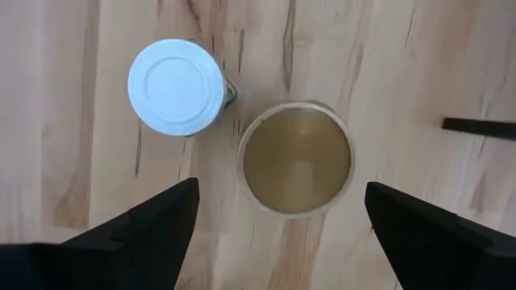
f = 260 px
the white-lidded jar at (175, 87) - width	2 in.
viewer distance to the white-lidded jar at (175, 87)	5 in.
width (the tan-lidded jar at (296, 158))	2 in.
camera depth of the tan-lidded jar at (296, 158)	5 in.
